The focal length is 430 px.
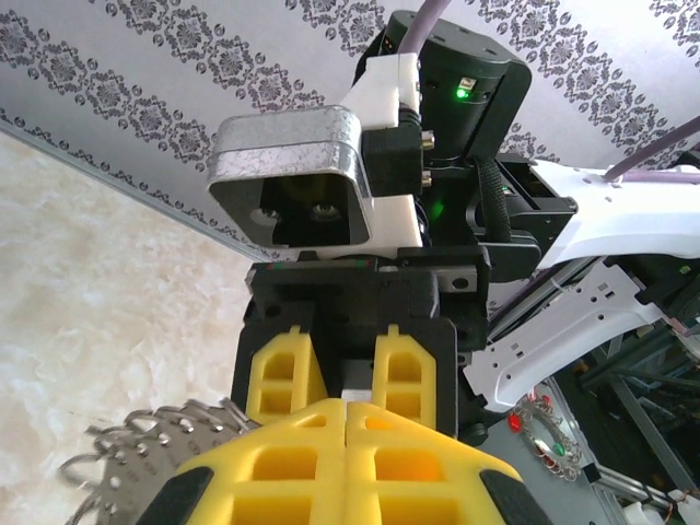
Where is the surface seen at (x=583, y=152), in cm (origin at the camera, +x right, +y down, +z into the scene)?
(37.9, -17.9, 67.1)

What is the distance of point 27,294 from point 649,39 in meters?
0.804

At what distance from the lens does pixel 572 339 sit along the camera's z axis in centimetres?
43.5

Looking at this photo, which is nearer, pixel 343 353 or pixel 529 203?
pixel 343 353

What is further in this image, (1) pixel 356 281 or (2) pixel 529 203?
(2) pixel 529 203

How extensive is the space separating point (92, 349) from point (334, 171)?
0.394 meters

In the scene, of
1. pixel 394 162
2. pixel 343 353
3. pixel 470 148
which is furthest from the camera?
pixel 470 148

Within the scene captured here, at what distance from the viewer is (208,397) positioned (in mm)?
446

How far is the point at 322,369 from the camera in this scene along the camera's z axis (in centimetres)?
16.0

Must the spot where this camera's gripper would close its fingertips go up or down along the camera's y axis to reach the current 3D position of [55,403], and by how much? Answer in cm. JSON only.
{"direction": "down", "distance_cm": 8.0}

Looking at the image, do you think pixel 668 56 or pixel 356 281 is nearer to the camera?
pixel 356 281

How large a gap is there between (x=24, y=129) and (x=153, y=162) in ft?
0.586

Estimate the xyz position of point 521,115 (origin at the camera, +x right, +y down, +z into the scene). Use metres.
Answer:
(0.263, -0.222, 0.631)

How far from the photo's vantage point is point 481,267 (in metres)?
0.161

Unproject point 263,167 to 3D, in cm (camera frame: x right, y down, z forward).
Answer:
(-2.0, -2.5, 11.0)

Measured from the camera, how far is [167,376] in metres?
0.434

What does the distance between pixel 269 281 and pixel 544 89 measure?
60.5 cm

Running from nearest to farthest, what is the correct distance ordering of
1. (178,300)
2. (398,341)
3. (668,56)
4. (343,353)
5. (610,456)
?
(398,341) → (343,353) → (178,300) → (668,56) → (610,456)

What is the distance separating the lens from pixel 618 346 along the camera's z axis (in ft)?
11.238

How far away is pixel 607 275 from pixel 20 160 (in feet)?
2.180

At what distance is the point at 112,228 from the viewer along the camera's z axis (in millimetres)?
524

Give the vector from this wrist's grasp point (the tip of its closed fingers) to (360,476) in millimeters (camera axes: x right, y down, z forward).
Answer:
(2, -3, -31)

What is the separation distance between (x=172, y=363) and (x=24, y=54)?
458 mm

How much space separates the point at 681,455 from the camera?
318.0cm

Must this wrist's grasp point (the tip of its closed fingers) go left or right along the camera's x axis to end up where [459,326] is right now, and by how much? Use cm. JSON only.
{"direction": "right", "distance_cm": 4.6}

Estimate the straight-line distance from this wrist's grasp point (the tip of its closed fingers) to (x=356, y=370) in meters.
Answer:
0.096

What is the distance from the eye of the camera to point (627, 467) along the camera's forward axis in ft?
9.653
